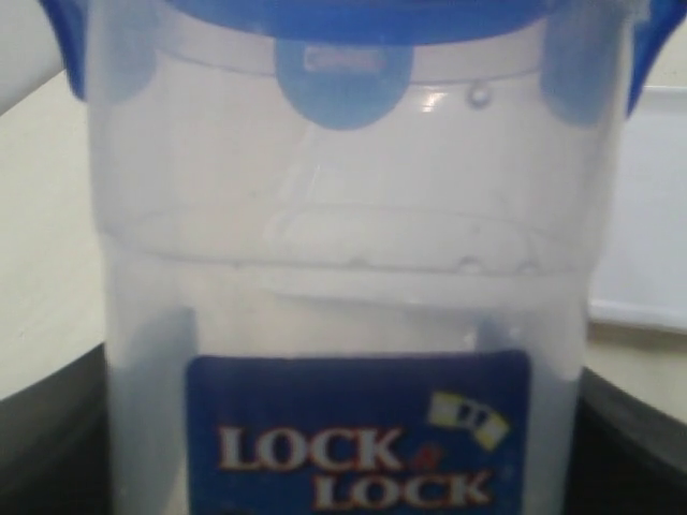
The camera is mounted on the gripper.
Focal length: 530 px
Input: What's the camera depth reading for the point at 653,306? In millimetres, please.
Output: 209mm.
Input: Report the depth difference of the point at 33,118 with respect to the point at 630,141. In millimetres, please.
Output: 82mm.
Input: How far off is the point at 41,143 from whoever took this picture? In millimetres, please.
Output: 347mm.
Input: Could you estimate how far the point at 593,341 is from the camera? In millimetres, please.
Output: 203mm.
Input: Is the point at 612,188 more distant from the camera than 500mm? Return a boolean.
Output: False
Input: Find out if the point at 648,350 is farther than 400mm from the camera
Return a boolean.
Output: False
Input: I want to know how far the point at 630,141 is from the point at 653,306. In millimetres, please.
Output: 119mm.
